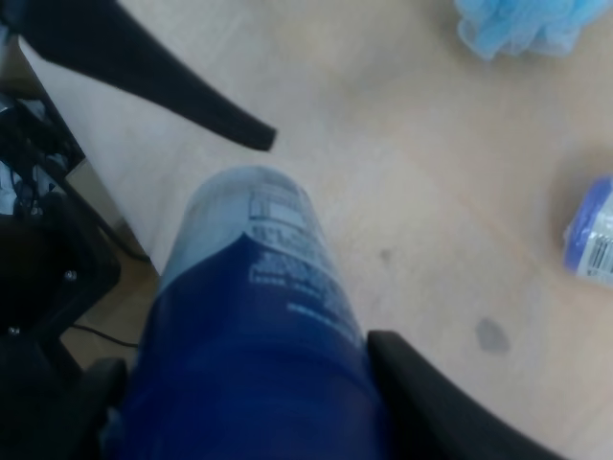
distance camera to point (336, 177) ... 473 mm.
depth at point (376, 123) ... 466 mm.
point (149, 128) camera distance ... 563 mm.
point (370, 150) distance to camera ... 464 mm.
